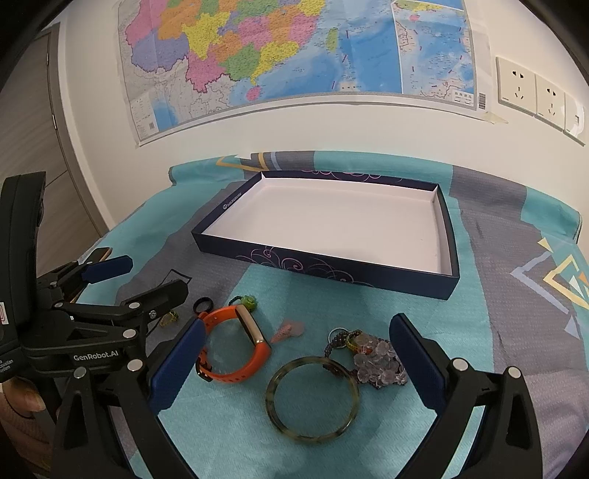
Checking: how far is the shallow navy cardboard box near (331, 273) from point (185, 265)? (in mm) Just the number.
182

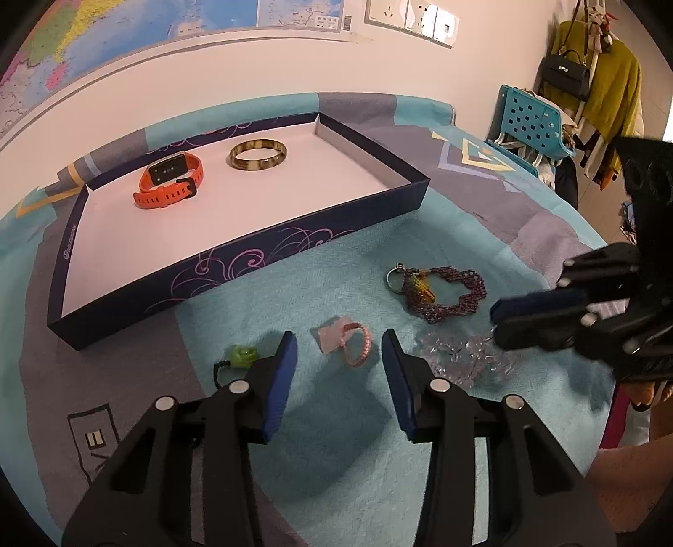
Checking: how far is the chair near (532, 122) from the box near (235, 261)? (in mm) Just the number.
892

